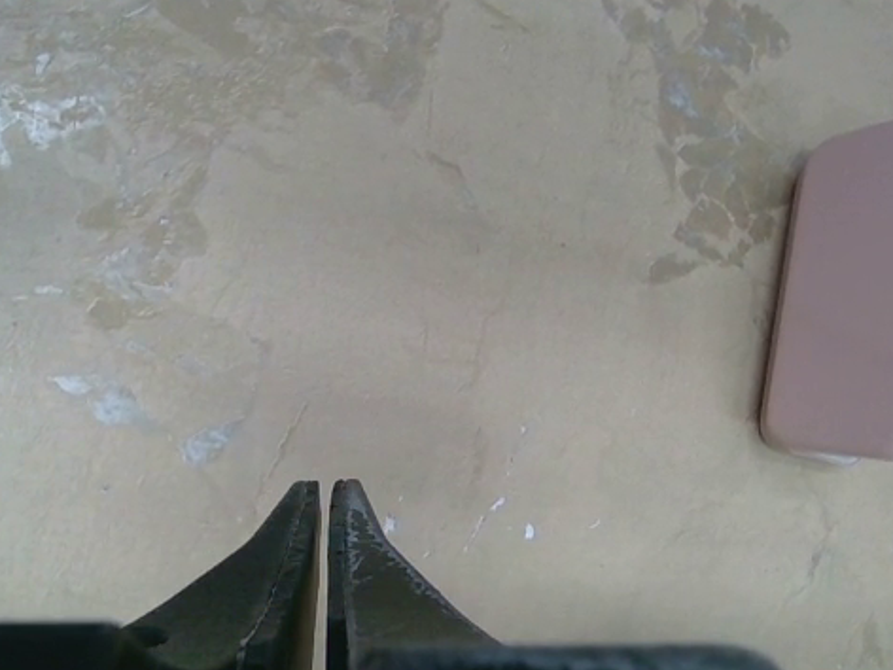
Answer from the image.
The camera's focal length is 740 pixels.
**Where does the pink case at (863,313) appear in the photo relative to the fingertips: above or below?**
above

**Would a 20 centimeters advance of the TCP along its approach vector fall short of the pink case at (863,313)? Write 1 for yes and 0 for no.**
0

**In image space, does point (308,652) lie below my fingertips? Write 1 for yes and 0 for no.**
1

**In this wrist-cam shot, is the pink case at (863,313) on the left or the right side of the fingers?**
right

